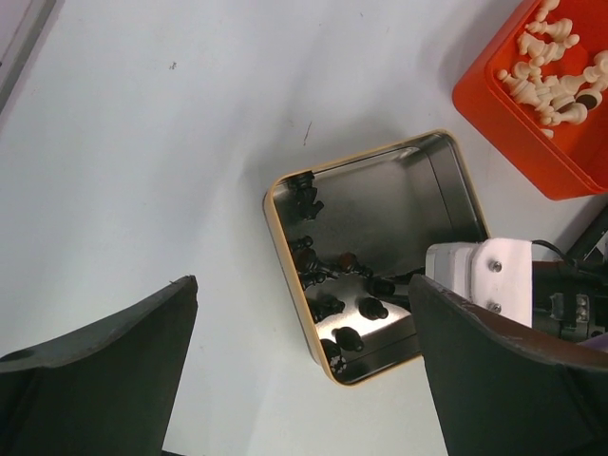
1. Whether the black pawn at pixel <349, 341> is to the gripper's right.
Yep.
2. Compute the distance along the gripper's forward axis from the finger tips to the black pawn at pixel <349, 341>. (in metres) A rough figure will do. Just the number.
0.06
